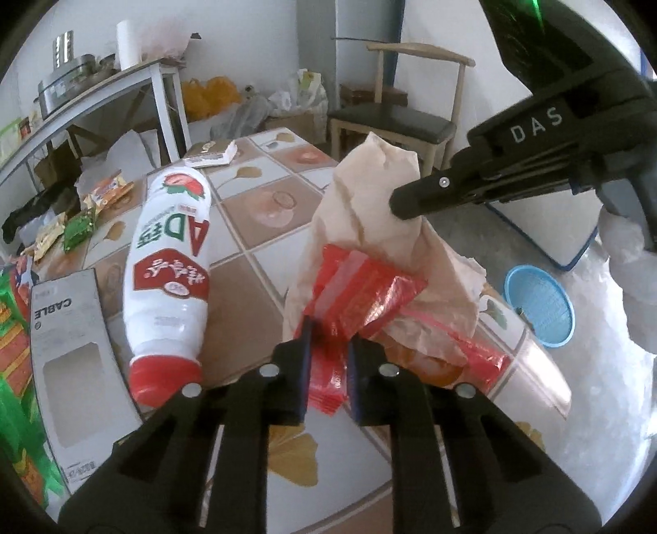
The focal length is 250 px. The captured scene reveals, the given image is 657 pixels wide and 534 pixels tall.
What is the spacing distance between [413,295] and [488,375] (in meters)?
0.061

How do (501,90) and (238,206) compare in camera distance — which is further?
(501,90)

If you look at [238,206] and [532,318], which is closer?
[238,206]

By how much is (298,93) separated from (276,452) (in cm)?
191.8

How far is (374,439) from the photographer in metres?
0.102

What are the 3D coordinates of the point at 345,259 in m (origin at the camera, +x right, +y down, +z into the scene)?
(0.008, -0.001, 0.132)

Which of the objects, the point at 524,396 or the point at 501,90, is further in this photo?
the point at 501,90

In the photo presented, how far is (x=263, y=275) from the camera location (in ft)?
0.597

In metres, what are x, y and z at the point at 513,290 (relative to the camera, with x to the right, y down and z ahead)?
(0.521, 0.082, 0.573)

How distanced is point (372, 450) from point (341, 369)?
0.048m

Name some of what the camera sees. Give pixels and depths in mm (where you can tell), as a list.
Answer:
- red cap (166, 380): 87 mm
- crumpled brown paper bag (370, 197): 134 mm
- grey cable box (70, 341)
- red plastic wrapper (361, 288): 120 mm
- tiled table (263, 197): 259 mm
- wooden chair (394, 119): 727 mm

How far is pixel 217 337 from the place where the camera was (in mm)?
145

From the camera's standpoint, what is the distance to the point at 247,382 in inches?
2.78

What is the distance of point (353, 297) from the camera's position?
0.119 metres

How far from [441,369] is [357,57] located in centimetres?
176.5

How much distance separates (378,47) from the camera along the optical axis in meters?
0.727

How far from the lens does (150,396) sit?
8.1 cm

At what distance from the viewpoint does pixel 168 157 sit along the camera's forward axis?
3.776 ft
